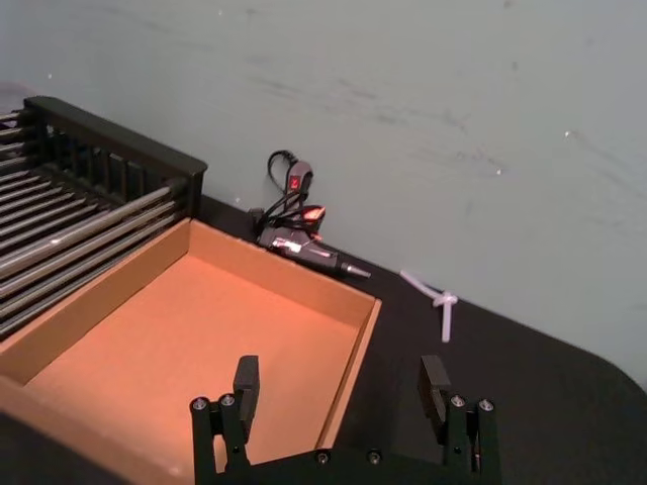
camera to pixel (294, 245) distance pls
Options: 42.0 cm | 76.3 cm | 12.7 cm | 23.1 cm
42.0 cm
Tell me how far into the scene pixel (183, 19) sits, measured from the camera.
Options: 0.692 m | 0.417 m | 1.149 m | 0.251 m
0.417 m
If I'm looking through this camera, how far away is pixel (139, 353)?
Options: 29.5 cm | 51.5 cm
29.5 cm
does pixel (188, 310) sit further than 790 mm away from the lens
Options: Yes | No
No
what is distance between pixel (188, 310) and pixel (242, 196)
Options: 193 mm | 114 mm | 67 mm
193 mm
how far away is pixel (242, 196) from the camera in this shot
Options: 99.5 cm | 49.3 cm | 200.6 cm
49.3 cm
